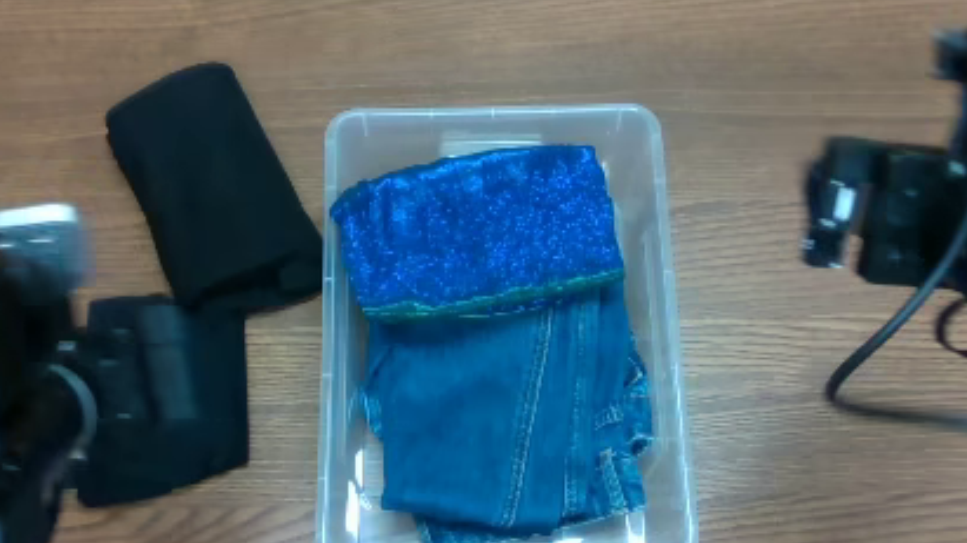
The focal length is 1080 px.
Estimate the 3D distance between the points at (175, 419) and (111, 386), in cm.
4.4
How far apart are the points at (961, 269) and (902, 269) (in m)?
0.047
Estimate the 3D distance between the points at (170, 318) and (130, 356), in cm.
3.3
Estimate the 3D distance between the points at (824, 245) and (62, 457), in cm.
39.7
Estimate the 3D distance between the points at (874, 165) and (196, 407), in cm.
38.1
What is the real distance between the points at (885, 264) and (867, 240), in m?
0.016
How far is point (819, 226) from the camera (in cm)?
54.9
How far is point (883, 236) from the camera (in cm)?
53.2
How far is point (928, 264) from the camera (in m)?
0.528
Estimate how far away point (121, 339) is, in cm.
56.5
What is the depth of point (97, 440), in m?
0.585
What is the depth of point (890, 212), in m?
0.528
